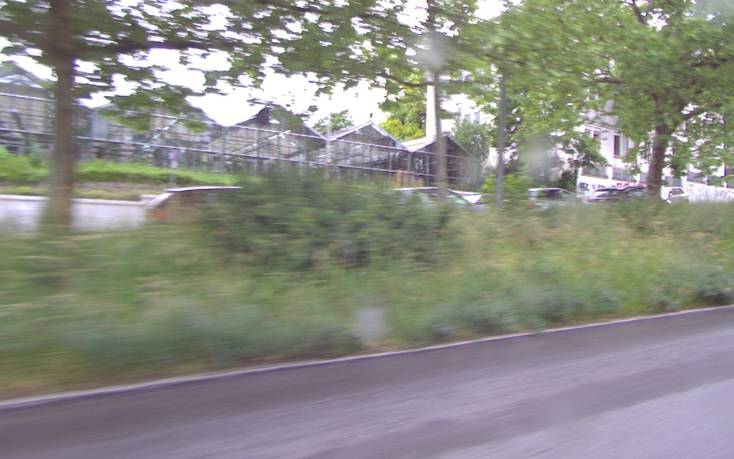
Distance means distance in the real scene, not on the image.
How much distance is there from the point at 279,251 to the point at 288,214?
1.68 ft

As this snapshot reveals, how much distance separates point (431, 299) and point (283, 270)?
201 cm

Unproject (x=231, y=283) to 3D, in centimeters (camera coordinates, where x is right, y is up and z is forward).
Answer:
(-167, -64, 624)

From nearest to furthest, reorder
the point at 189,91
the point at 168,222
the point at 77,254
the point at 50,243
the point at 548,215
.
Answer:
the point at 77,254 → the point at 50,243 → the point at 168,222 → the point at 189,91 → the point at 548,215

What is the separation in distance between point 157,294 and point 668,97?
1328 centimetres

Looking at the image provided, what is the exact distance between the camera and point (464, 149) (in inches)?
1410

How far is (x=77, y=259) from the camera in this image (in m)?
6.36

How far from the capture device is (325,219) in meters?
7.17

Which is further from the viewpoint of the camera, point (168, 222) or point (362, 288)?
point (168, 222)

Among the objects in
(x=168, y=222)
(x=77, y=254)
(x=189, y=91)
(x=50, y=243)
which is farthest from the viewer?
(x=189, y=91)

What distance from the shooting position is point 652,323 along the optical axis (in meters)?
7.90

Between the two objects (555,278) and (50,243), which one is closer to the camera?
(50,243)

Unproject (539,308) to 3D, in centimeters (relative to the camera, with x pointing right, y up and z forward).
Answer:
(243, -107, 699)

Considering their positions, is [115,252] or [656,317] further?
[656,317]

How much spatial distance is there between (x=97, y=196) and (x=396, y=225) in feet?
51.5

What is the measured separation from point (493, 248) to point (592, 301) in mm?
2271

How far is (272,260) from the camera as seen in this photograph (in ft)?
21.6

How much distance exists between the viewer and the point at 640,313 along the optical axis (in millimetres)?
7674

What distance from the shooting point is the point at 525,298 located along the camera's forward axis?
6.75m

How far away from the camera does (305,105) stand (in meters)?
12.1

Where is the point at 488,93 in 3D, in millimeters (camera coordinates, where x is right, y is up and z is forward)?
(2205, 2383, 8946)

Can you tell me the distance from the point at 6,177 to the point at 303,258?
63.2ft

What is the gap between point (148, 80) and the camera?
10.6 metres
